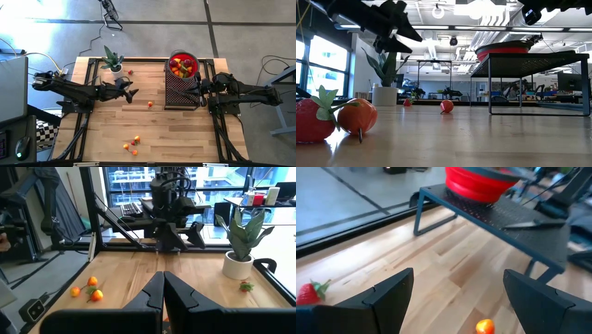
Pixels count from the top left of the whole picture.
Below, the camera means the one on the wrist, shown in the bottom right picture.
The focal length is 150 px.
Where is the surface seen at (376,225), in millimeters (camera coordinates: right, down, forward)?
(-184, -72, 403)

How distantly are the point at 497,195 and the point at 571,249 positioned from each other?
0.420m

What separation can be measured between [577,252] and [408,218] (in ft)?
1.896

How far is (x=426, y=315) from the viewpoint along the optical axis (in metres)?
0.266

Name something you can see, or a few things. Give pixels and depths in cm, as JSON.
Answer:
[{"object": "knife", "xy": [530, 224], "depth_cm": 31.7}]

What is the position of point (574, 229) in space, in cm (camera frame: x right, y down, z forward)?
(147.5, -25.4, 168.5)

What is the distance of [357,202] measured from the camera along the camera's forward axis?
200.6cm

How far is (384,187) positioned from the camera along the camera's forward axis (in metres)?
2.500

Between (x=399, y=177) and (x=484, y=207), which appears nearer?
(x=484, y=207)

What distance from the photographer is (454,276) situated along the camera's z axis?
0.347m

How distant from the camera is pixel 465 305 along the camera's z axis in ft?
0.981

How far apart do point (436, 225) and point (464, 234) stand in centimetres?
9.7

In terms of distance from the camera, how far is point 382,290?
0.238 ft

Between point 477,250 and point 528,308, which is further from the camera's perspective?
point 477,250

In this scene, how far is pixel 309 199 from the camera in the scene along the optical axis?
181.8cm

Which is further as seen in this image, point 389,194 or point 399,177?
point 399,177

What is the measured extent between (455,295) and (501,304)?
0.102 metres

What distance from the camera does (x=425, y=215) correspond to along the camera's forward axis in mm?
520
